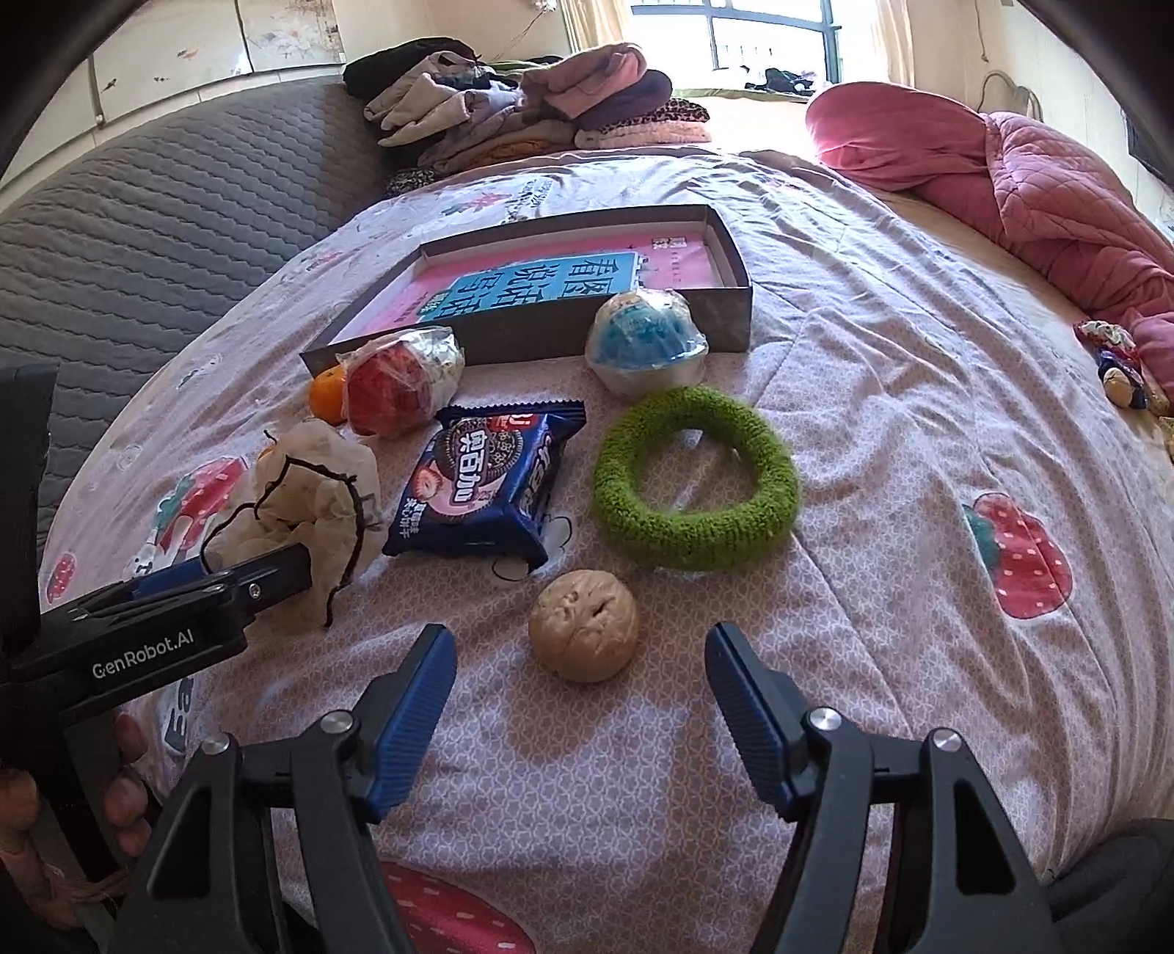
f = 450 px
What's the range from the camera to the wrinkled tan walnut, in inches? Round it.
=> 5 inches.
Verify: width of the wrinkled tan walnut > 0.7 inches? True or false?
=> True.
